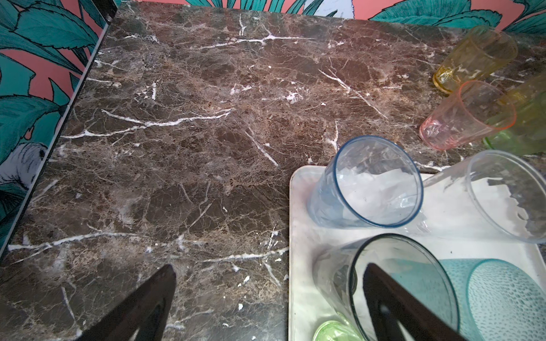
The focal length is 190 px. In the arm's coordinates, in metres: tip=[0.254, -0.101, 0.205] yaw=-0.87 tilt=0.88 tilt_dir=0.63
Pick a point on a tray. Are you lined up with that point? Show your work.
Tray: at (311, 238)
Going straight down, the gripper lands at: (254, 262)
Gap right in the image ~ 0.085 m
Gap up in the image ~ 0.029 m
Image right, in the arm's axes = (cos(yaw), sin(yaw)) = (cos(-0.87), sin(-0.87)) = (0.645, -0.764)
Image up, in the arm's axes = (-sin(yaw), cos(yaw)) = (0.764, 0.645)
Move = gap right * image right + gap up * image up = 0.085 * (0.645, -0.764) + 0.029 * (0.764, 0.645) = (0.077, -0.046) m
New position = tip + move = (0.254, -0.101) + (0.077, -0.046) = (0.331, -0.147) m
Distance to move = sqrt(0.077**2 + (-0.046)**2) = 0.090 m
Lined up (within 0.02 m)? 0.090 >= 0.02, so no
